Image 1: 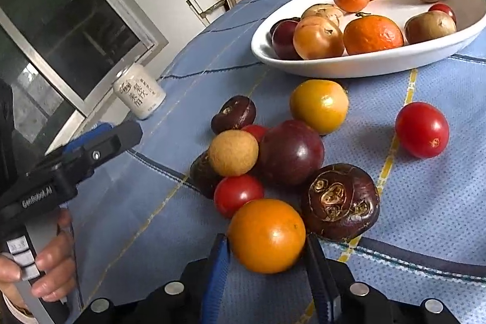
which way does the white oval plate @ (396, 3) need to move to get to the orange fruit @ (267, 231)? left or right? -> Left.
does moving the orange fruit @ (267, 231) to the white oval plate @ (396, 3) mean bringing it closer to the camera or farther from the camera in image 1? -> Farther.
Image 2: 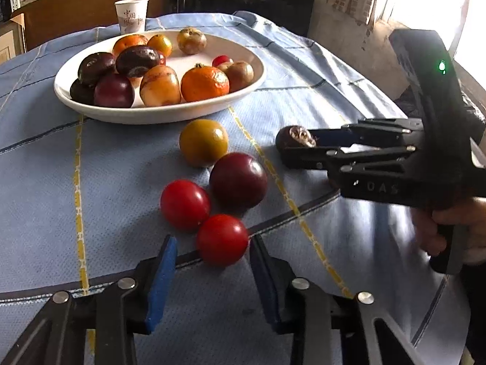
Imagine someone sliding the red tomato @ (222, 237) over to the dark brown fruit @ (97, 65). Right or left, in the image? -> Left.
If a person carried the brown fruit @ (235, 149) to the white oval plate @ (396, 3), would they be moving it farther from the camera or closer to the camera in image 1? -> Farther.
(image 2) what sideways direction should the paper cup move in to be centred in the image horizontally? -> Right.
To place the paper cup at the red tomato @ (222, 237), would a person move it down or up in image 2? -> Down.
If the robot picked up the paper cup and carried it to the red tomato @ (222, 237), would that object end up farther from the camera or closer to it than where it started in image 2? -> Closer.
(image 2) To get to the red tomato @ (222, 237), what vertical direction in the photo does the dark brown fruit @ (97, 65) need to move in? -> Down.
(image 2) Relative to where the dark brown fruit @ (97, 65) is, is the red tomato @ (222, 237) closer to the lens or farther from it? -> Closer.
